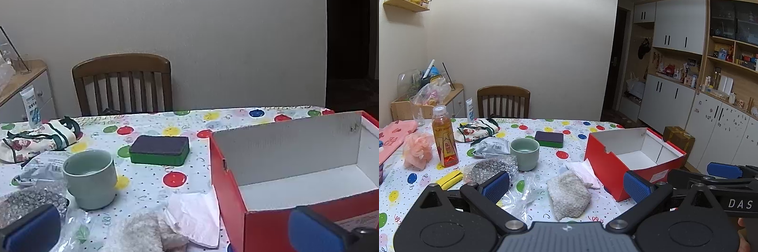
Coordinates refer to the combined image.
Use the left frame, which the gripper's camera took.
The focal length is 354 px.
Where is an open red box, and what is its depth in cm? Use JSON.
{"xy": [321, 177], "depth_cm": 54.9}
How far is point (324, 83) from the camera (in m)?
1.499
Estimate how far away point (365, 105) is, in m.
2.495
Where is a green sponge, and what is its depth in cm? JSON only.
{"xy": [159, 150], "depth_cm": 64.9}
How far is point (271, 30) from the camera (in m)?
1.413
